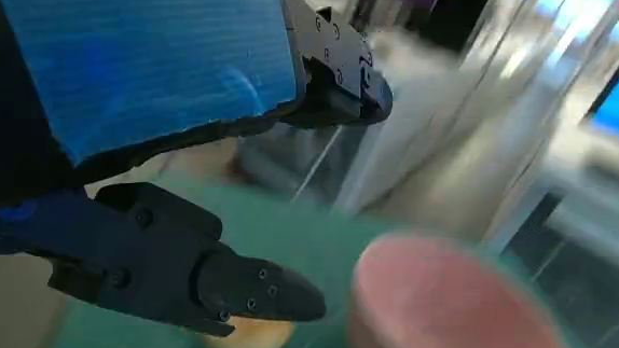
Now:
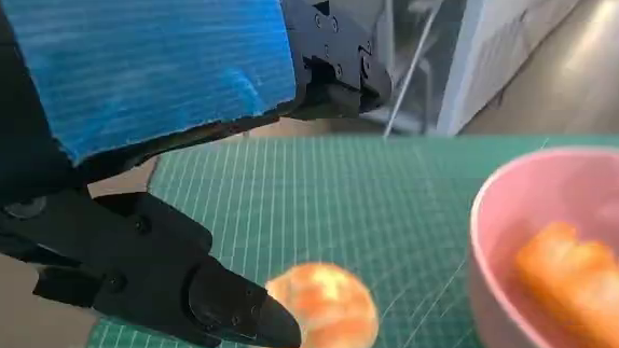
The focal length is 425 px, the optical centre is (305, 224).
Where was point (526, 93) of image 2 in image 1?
[403, 202]
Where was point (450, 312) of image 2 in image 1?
[333, 336]
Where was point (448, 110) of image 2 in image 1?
[341, 201]
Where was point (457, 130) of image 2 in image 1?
[345, 220]
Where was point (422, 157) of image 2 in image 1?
[326, 229]
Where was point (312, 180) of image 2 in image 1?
[244, 227]
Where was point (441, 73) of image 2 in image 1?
[341, 170]
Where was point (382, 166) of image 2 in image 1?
[297, 229]
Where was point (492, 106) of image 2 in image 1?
[375, 206]
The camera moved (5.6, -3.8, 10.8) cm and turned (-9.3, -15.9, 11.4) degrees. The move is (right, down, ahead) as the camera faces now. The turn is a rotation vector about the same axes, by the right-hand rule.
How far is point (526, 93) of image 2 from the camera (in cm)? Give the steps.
Match in image 1: (403, 202)
Lens distortion: small
With the camera's turn undone = (403, 202) rotated by (9.3, 15.9, -11.4) degrees = (529, 90)
Parallax in x = 529 - 526 = 3 px, too small to triangulate
Estimated depth ~ 172.0 cm
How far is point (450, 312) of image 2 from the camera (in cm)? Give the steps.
Match in image 1: (333, 336)
Lens distortion: small
With the camera's turn undone = (333, 336) rotated by (9.3, 15.9, -11.4) degrees = (470, 249)
Parallax in y = 249 - 312 = -63 px
Pixels from centre = 249 - 224 = 25 px
Depth = (focal length * move down - pixels from centre * move ahead) / parallax = (425 * (-3.8) - 25 * 10.8) / (-63) = (-1615 - 270) / (-63) = -1885 / (-63) = 29.9 cm
